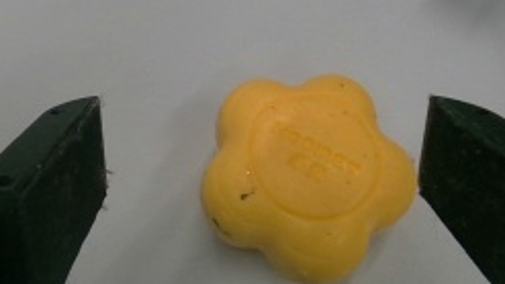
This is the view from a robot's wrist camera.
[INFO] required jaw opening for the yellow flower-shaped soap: 6 cm
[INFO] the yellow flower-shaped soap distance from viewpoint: 13 cm
